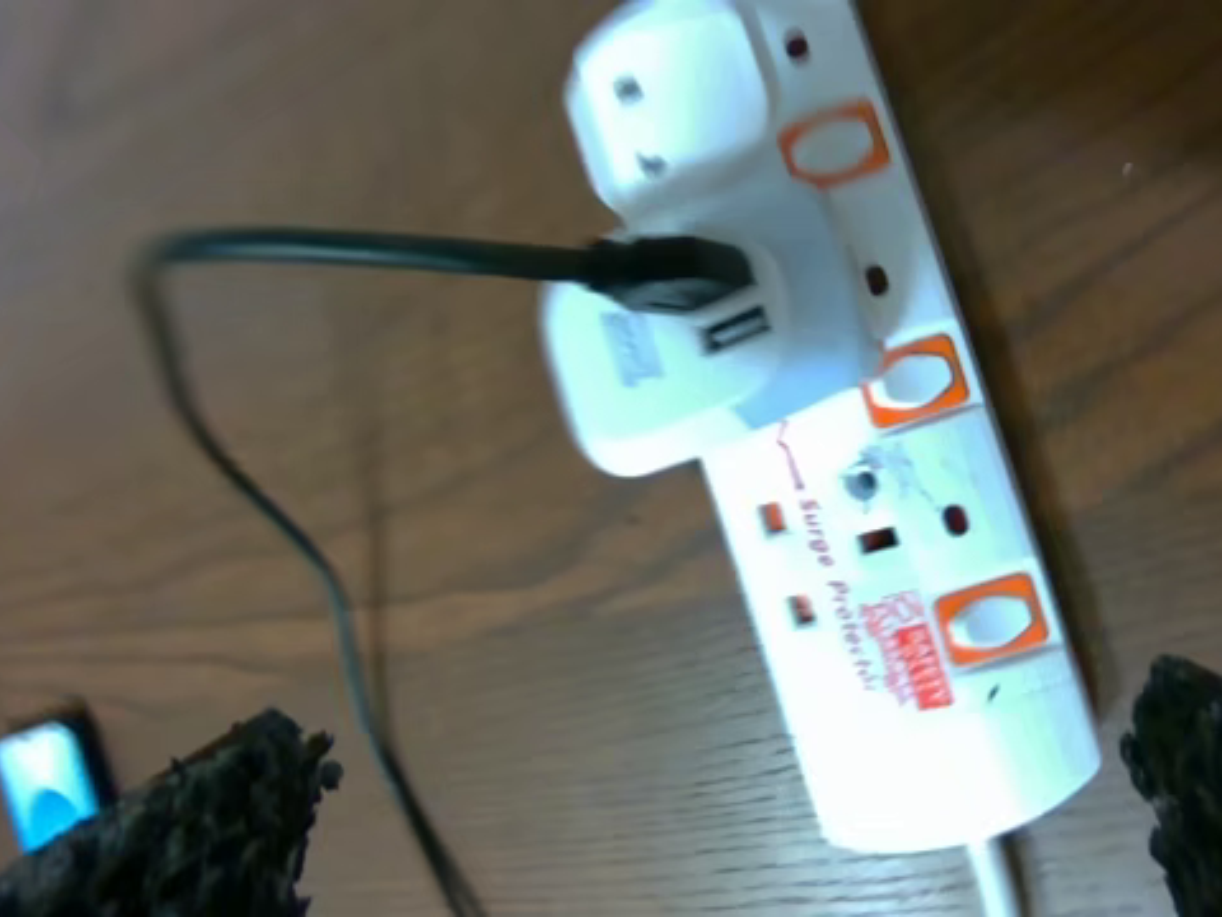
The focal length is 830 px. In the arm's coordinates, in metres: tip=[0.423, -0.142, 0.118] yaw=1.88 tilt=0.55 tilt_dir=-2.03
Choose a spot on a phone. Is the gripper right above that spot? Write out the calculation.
Phone: pixel (52, 775)
Where the gripper would land: (867, 589)
Error right in the picture: about -0.369 m
Error up in the picture: about -0.126 m
Picture right, in the arm's axes = (cos(yaw), sin(yaw)) = (cos(1.88), sin(1.88)) = (-0.304, 0.953)
Picture up, in the arm's axes = (-sin(yaw), cos(yaw)) = (-0.953, -0.304)
Move = error right * picture right + error up * picture up = -0.369 * (-0.304, 0.953) + (-0.126) * (-0.953, -0.304) = (0.232, -0.313) m
New position = tip + move = (0.423, -0.142) + (0.232, -0.313) = (0.655, -0.455) m
Distance to move = sqrt(0.232^2 + (-0.313)^2) = 0.390 m
Lined up (within 0.02 m)? 0.390 >= 0.02, so no
